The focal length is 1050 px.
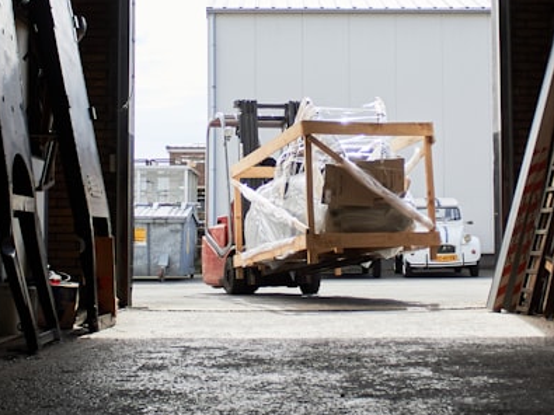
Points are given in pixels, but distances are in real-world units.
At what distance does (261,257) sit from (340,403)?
9915mm

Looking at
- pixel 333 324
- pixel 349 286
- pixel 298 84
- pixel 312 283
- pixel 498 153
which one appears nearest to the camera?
pixel 333 324

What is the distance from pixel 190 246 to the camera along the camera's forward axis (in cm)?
2381

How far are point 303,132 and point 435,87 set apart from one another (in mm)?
15820

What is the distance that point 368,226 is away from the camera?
12.7 meters

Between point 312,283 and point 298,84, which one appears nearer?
point 312,283

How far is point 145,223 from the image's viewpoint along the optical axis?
76.7 ft

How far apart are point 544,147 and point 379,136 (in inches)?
154

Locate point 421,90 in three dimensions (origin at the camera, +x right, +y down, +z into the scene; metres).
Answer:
(3.82, -3.09, 27.53)

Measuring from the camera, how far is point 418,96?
27518mm

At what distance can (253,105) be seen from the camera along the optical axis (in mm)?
16664

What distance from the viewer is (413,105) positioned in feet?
90.2

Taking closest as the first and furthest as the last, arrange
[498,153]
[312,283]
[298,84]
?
[498,153] < [312,283] < [298,84]

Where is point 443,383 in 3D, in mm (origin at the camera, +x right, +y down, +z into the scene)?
(776, 812, 4941)

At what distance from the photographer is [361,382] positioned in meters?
5.04

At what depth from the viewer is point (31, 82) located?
29.9 feet

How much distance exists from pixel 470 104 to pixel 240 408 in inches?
941

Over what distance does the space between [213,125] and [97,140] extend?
27.5ft

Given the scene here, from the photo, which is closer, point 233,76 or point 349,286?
point 349,286

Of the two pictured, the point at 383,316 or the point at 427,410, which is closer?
the point at 427,410

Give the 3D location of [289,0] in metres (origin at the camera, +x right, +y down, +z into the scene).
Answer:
(0.33, -5.51, 27.68)

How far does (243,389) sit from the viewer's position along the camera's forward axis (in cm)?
486

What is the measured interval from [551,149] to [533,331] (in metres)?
2.63
